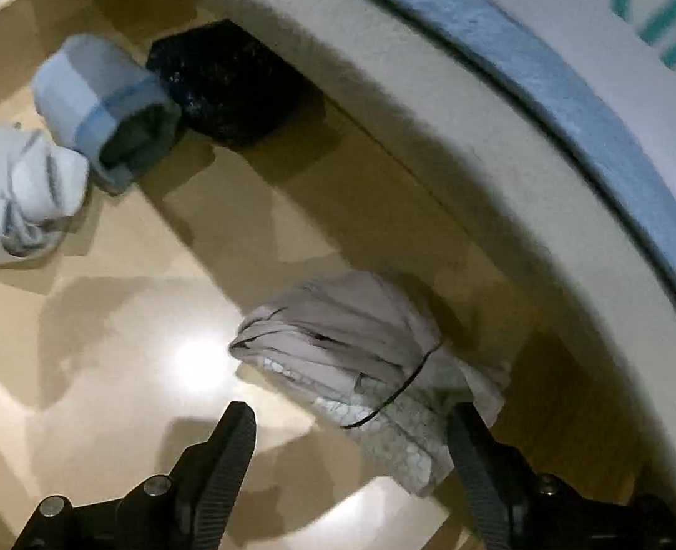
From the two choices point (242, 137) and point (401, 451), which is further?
point (242, 137)

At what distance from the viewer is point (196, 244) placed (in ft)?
0.571

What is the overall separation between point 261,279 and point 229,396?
55 millimetres

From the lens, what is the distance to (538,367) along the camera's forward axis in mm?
199

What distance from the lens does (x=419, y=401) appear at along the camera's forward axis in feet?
0.434

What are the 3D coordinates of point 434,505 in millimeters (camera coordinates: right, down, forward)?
(46, 110, 157)

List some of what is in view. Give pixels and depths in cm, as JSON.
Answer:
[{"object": "grey roll", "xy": [354, 361], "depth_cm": 13.5}, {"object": "mattress", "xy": [545, 71], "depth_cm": 5.0}]

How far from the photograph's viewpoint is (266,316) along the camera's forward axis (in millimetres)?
142

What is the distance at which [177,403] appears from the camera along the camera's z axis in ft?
0.481

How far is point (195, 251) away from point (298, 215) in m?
0.054

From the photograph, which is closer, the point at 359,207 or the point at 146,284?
the point at 146,284

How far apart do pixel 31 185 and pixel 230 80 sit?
0.106m

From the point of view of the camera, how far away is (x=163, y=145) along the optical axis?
0.178 meters

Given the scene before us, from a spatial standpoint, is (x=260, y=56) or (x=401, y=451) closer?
(x=401, y=451)

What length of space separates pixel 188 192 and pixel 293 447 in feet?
0.431

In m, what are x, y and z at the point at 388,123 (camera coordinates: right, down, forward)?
(0.007, -0.021, 0.049)

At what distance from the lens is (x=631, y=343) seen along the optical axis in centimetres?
4.3

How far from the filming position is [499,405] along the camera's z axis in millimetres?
148
